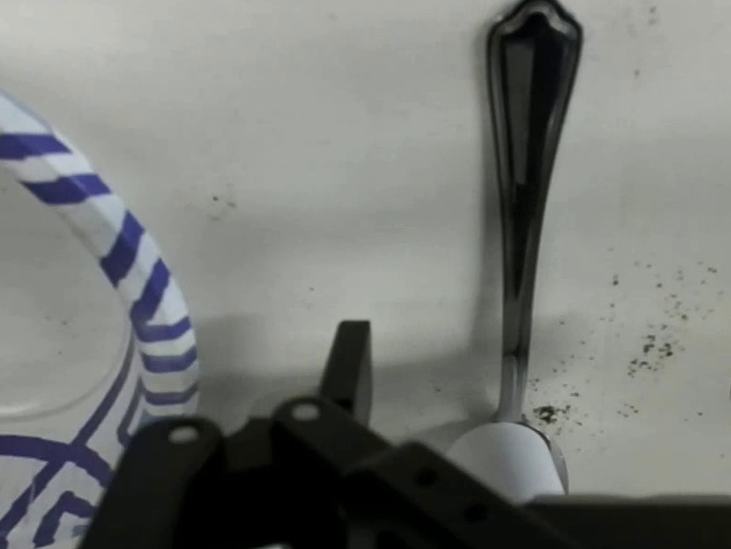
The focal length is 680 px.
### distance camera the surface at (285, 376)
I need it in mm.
213 mm.

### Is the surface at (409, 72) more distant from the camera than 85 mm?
Yes.

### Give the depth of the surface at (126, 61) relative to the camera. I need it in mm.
Roughly 162 mm.

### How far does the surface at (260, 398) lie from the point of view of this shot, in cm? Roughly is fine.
Maybe 22 cm.

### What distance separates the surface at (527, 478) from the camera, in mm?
Estimated at 204 mm.

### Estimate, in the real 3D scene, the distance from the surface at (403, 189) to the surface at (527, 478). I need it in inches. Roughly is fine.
I'd say 4 in.

